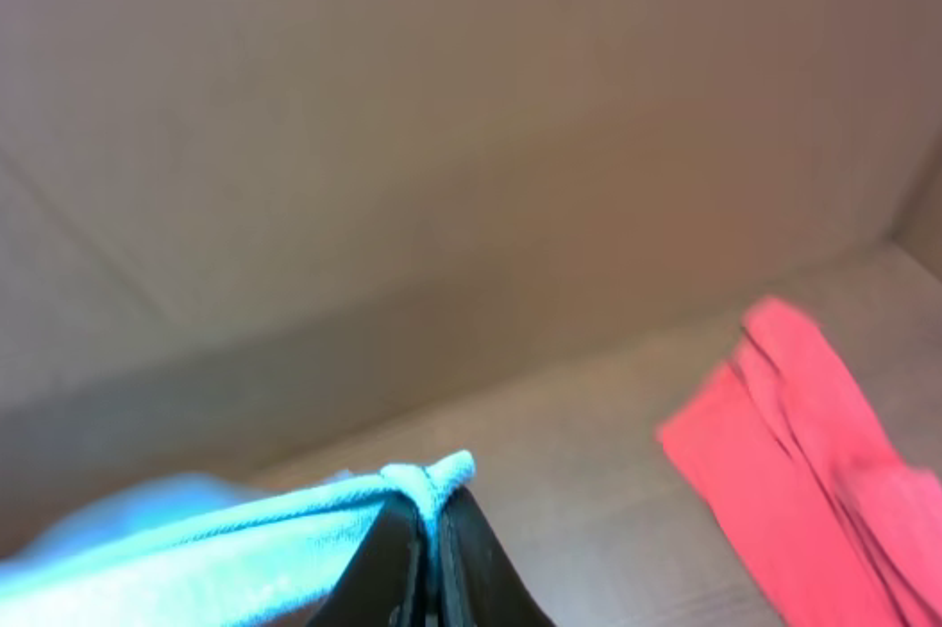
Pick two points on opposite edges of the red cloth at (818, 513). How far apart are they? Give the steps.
Real size ≈ 16.2 cm
Edge pixels: (747, 569), (896, 452)
Size in the image = √((896 - 747)² + (569 - 452)²) = 189 px
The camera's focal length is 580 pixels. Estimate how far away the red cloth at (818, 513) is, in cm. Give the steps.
Distance from the camera = focal length × real size / size in the image = 580 × 16.2 / 189 = 49.7 cm
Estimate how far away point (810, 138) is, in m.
0.46
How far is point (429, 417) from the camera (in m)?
0.62
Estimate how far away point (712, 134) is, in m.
0.43
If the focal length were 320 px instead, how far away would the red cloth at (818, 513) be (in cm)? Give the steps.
Distance from the camera = focal length × real size / size in the image = 320 × 16.2 / 189 = 27.4 cm
